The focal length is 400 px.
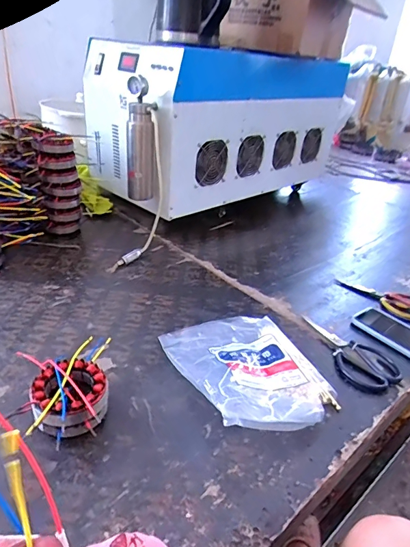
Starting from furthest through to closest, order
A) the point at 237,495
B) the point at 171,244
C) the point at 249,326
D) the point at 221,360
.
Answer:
the point at 171,244 → the point at 249,326 → the point at 221,360 → the point at 237,495

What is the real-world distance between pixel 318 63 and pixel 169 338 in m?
0.871

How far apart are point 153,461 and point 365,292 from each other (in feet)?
1.942

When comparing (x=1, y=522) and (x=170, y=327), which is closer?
(x=1, y=522)

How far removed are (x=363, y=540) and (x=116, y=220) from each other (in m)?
0.881

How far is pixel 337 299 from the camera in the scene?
83.3 centimetres

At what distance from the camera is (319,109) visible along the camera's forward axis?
3.955 feet

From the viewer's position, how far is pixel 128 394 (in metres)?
0.547

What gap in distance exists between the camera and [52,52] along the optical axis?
1.507 metres

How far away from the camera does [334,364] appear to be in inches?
25.21

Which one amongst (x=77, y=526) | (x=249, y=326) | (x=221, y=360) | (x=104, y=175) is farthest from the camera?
(x=104, y=175)

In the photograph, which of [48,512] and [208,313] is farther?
[208,313]

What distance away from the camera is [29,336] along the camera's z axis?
637mm

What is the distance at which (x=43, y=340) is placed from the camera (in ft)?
2.076

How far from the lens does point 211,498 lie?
1.416 feet

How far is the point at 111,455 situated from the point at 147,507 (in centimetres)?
7.7

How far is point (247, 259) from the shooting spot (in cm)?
95.0

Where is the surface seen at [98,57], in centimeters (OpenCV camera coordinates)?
(-26.9, -54.5, 100.5)

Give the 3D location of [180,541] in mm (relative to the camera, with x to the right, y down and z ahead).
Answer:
(-25, 264, 390)

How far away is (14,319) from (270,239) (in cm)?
67.2

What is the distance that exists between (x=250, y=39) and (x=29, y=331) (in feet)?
2.906

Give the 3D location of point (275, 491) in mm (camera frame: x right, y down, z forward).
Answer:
(79, 245, 446)

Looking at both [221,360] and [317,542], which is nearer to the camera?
[221,360]
